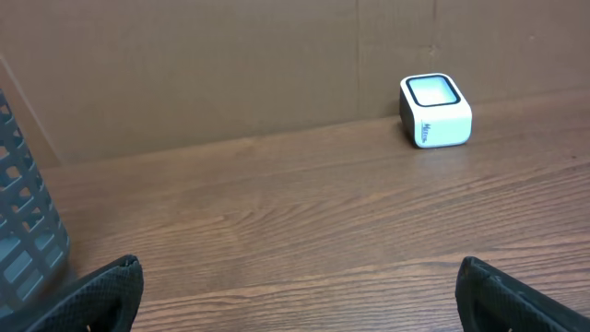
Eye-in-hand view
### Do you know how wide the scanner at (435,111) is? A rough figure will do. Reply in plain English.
A grasp on the scanner at (435,111) requires a jaw opening of about 11 cm.

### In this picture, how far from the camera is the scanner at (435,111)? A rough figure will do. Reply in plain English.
The scanner at (435,111) appears at a camera distance of 47 cm.

